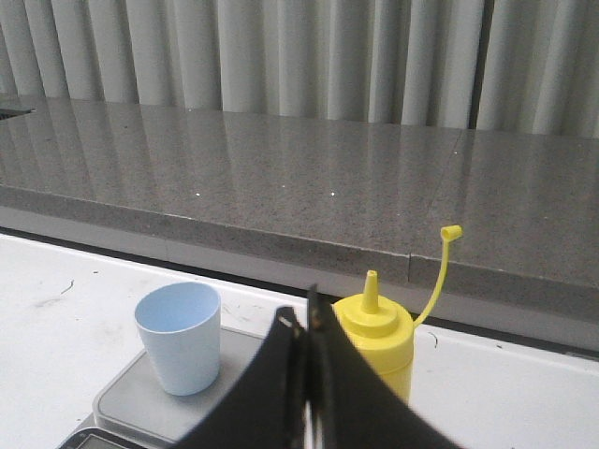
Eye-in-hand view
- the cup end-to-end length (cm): 10.0
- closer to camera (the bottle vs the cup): bottle
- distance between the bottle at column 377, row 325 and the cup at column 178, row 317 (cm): 21.4
